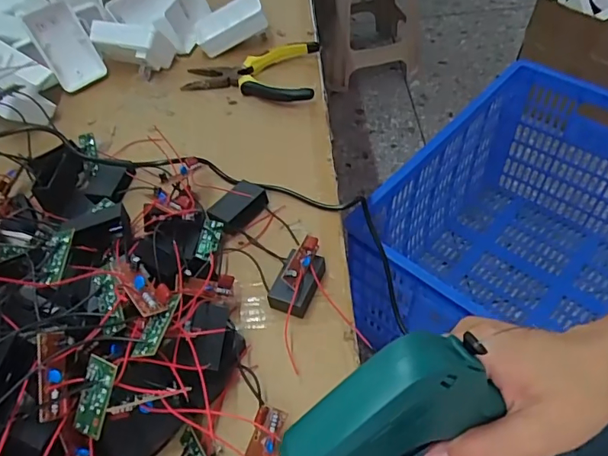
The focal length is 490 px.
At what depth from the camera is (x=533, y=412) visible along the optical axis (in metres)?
0.25

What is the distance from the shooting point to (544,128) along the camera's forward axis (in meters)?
1.21

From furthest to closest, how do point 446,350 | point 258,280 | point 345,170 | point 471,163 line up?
point 345,170, point 471,163, point 258,280, point 446,350

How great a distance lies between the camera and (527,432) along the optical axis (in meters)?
0.24

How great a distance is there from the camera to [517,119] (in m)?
1.22

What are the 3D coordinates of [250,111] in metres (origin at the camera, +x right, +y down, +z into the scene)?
(-0.058, -0.127, 0.538)

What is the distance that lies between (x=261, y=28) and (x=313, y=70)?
0.269 feet

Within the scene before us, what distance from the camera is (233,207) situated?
43.0cm

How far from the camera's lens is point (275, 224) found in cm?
43.3

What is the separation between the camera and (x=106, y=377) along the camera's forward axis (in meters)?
0.25

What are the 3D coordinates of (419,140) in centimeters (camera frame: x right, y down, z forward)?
(37.3, -28.1, 158.1)

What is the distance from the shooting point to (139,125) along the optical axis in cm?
53.1

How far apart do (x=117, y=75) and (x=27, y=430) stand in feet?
1.51

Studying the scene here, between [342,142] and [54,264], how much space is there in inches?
51.59

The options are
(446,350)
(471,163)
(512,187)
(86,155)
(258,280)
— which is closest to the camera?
(446,350)

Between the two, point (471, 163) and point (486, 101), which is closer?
point (486, 101)

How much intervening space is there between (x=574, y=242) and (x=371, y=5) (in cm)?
117.4

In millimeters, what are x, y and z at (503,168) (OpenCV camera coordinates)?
(559, -165, 1376)

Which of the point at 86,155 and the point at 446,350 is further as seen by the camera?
the point at 86,155

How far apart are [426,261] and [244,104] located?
2.825ft

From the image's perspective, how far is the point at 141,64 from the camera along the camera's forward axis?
1.917ft

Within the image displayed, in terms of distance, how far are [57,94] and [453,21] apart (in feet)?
5.97
